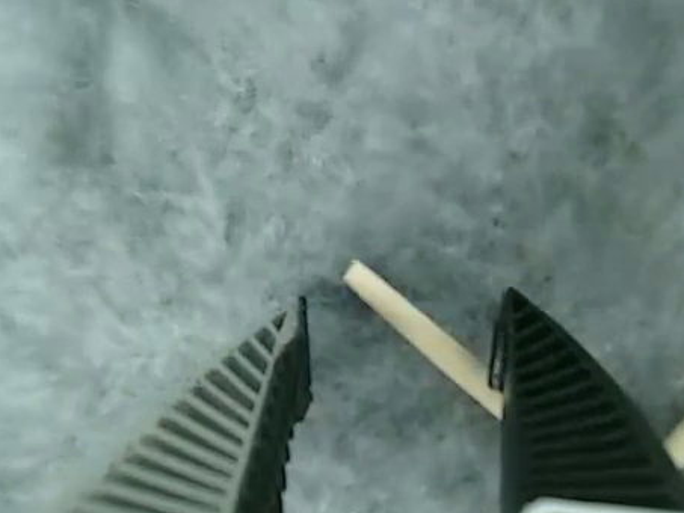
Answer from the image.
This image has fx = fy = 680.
proximity winner the surface at (x=526, y=400) vs the surface at (x=471, y=500)	the surface at (x=526, y=400)
spatial distance the surface at (x=118, y=74) to the surface at (x=438, y=136)	0.052 m
straight-line distance the surface at (x=471, y=500) to the surface at (x=53, y=224)	0.087 m
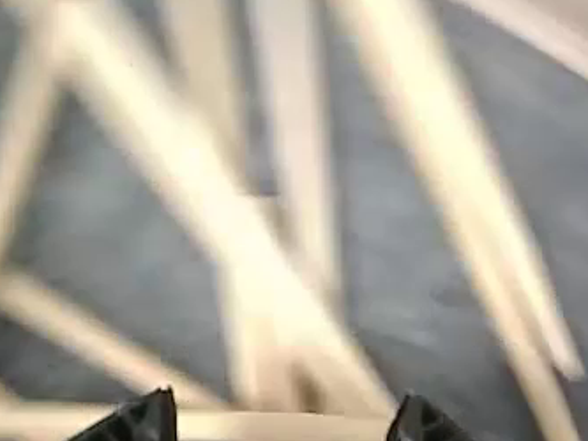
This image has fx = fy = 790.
spatial distance the surface at (x=580, y=254) to the surface at (x=313, y=66)	0.066 m
straight-line distance the surface at (x=281, y=53) to the surface at (x=152, y=9)	0.029 m
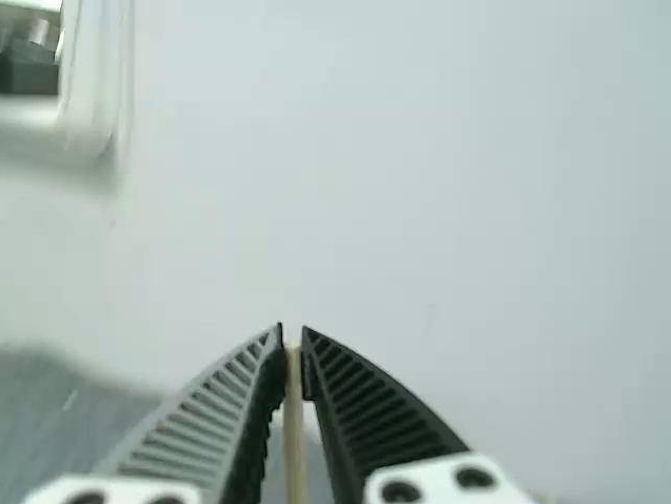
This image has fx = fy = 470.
spatial distance the surface at (x=487, y=338) to the surface at (x=551, y=367)	0.068 m
straight-line distance the surface at (x=348, y=99) to the surface at (x=620, y=349)	0.353 m
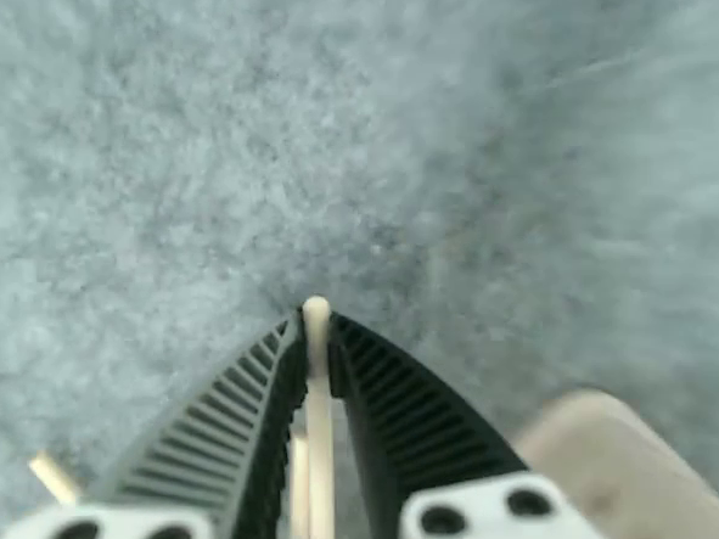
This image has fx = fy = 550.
spatial distance the surface at (x=22, y=236) to the surface at (x=253, y=302)	0.051 m
straight-line distance the surface at (x=656, y=167) to the surface at (x=298, y=181)	0.084 m
